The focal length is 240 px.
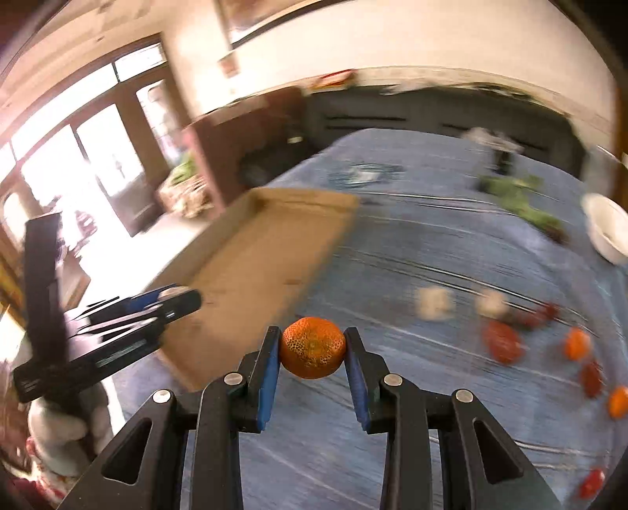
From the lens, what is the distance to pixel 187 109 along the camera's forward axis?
8.116 feet

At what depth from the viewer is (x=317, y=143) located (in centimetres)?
150.2

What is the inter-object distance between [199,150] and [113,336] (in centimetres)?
146.1

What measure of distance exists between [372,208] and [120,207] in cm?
327.3

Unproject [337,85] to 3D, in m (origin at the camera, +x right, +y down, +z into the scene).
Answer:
(0.175, -1.200, 1.216)

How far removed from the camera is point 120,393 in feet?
0.654

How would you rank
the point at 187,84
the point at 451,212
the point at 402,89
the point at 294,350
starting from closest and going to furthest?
the point at 294,350 → the point at 451,212 → the point at 402,89 → the point at 187,84

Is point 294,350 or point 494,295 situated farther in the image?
point 494,295

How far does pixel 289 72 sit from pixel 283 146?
0.795 metres

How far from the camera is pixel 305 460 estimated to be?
0.143 metres

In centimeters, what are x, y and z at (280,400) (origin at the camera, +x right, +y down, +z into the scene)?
(-2.6, 11.1, 18.5)

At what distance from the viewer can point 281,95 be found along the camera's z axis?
1399 millimetres

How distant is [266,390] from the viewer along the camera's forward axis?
7.8 cm

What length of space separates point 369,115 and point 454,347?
1.429 meters

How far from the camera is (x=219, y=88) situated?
2.011 meters

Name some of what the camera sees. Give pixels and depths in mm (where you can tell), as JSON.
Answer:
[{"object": "white bowl", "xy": [607, 228]}, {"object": "orange mandarin", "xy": [312, 347], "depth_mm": 106}]

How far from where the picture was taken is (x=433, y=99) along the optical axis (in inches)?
35.55

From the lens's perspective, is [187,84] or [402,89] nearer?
[402,89]
